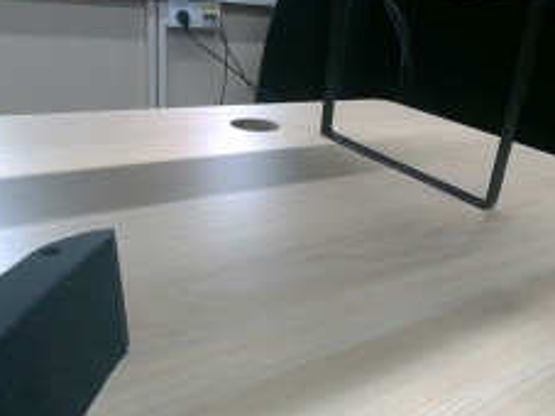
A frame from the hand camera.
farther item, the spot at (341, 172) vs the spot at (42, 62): the spot at (42, 62)
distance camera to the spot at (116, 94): 1.7 m
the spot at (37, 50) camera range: 1.6 m
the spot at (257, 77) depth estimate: 1.9 m
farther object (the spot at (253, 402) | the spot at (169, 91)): the spot at (169, 91)
